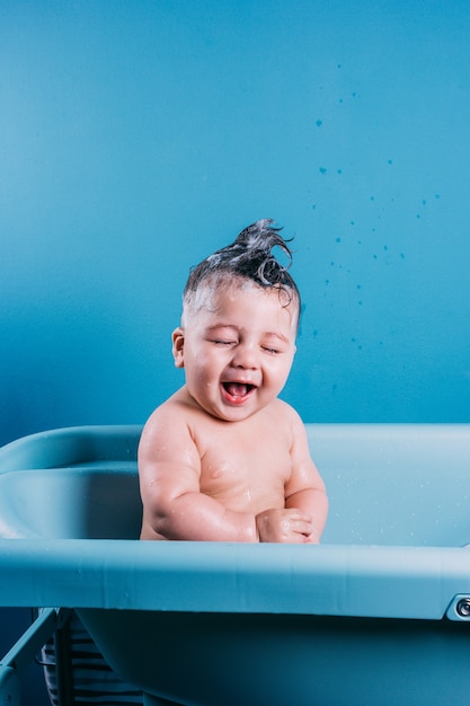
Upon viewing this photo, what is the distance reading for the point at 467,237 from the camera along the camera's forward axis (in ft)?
4.73

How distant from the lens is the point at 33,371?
1.48 m

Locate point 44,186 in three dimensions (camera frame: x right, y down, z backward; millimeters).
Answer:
(-349, -305, -1472)

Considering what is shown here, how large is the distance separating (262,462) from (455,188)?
65 cm

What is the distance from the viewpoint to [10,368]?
58.4 inches

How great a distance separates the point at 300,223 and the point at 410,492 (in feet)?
1.69

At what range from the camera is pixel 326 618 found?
0.74m

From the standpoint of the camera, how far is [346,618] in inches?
29.0

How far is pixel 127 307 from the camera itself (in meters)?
1.46

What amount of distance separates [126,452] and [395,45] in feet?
2.80

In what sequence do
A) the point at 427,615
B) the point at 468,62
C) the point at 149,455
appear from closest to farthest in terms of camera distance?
the point at 427,615 < the point at 149,455 < the point at 468,62

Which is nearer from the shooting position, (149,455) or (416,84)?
(149,455)

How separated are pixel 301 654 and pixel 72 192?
0.98 metres

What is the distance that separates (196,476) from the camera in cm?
105

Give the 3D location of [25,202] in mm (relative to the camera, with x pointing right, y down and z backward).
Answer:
(-385, -276, -1474)

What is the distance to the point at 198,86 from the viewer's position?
1.45 m

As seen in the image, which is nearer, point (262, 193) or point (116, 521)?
point (116, 521)

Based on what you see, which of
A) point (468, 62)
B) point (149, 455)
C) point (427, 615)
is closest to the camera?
point (427, 615)

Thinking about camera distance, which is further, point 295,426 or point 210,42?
point 210,42

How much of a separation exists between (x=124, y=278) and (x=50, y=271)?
137 mm

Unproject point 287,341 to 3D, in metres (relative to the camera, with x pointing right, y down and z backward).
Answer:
(0.07, -0.02, -1.07)

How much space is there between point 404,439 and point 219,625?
22.6 inches

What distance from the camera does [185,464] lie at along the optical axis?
40.6 inches
